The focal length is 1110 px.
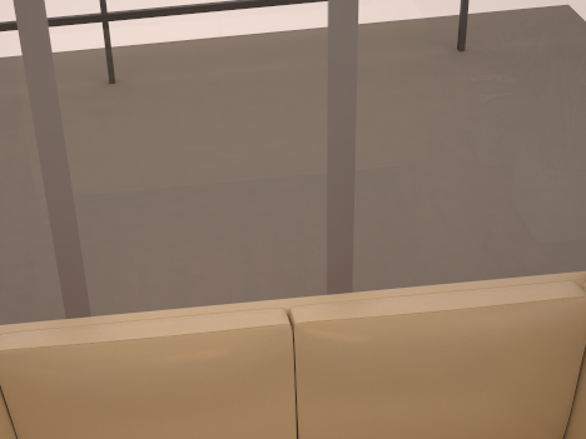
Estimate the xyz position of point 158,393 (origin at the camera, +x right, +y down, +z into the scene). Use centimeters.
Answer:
(-36, 46, 291)

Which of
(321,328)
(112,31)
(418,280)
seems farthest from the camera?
(418,280)

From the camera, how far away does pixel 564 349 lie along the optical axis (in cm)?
305

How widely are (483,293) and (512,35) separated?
3.98 feet

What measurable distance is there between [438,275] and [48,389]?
1940 mm

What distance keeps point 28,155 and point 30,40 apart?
42 cm

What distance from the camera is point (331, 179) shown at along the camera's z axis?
409cm

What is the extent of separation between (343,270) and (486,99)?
0.81 meters

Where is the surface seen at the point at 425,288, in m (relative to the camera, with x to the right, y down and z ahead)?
(0.37, 0.19, 3.14)

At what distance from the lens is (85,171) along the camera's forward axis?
395cm

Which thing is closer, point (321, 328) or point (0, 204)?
point (321, 328)

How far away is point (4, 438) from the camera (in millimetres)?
2792

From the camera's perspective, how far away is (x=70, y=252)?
13.4 ft

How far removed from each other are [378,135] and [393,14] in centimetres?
43

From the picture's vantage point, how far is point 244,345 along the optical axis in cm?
292

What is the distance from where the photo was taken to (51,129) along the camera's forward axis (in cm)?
384

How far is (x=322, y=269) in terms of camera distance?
169 inches

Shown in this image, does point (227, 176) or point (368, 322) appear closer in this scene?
point (368, 322)

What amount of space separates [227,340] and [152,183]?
4.04ft

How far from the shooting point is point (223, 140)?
3.97m

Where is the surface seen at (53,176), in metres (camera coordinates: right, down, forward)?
(-0.85, -0.15, 3.93)

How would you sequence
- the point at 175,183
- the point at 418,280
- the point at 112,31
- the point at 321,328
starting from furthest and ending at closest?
the point at 418,280
the point at 175,183
the point at 112,31
the point at 321,328
